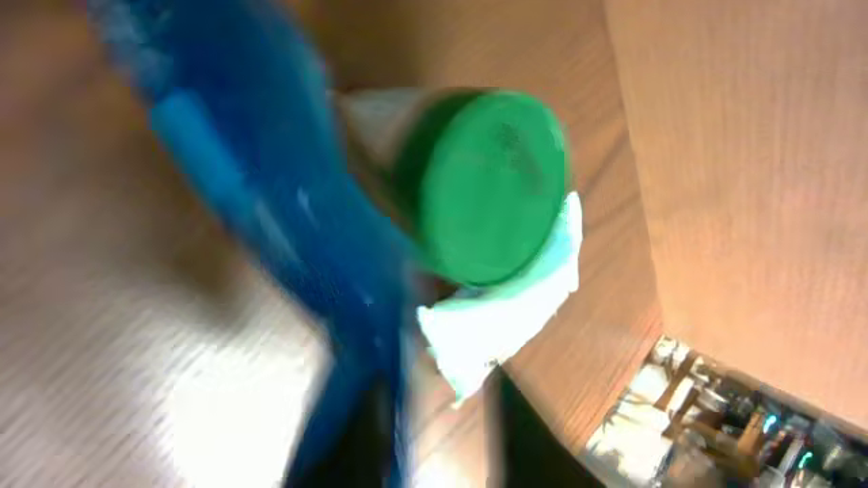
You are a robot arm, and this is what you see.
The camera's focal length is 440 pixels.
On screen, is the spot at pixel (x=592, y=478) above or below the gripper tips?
below
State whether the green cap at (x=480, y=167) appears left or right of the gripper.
right
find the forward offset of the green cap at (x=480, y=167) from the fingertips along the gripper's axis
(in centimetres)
about 6.6 centimetres
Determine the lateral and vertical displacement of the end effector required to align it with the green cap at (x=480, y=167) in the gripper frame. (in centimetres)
right: 1.6 centimetres and up: 3.4 centimetres
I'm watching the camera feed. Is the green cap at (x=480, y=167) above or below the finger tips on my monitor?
above
